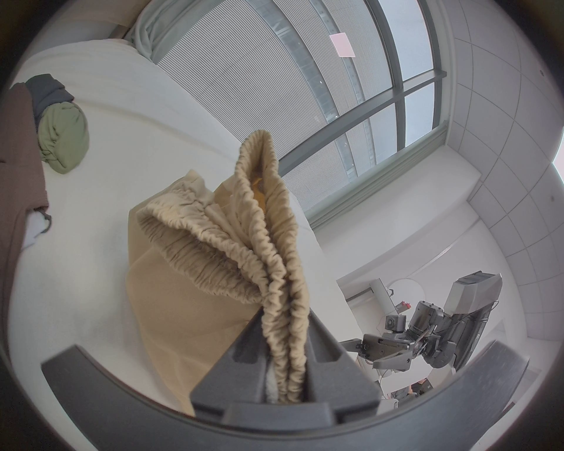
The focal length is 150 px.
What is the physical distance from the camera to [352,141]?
4.451ft

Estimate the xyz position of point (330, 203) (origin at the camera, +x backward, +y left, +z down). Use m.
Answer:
(-1.778, -0.590, -0.274)

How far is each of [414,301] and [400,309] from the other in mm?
289

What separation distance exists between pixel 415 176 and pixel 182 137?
256.4cm

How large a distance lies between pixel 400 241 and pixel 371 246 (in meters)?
0.378

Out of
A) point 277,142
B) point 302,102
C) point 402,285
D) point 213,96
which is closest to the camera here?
point 213,96

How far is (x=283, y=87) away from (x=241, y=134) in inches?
19.33

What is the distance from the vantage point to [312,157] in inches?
54.76

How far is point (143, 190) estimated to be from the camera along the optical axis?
0.200m

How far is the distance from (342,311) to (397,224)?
152.9cm

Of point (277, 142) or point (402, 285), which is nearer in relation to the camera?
point (277, 142)

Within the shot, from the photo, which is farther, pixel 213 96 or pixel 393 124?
pixel 393 124

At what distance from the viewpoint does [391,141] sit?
4.952 feet

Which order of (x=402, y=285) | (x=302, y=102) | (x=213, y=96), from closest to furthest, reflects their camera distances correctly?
(x=213, y=96) < (x=302, y=102) < (x=402, y=285)

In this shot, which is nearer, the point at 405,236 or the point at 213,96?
the point at 213,96

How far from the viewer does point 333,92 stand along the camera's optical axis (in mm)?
1011

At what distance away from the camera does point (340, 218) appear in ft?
6.696

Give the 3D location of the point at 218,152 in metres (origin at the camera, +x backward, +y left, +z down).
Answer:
(-0.544, 0.252, -0.291)

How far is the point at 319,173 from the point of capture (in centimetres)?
157.1

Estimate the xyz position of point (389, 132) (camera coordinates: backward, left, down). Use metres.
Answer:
(-1.400, -1.282, -1.113)

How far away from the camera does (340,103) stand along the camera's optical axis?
1.103 meters

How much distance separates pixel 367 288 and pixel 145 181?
2668 mm

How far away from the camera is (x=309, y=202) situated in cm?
186.9
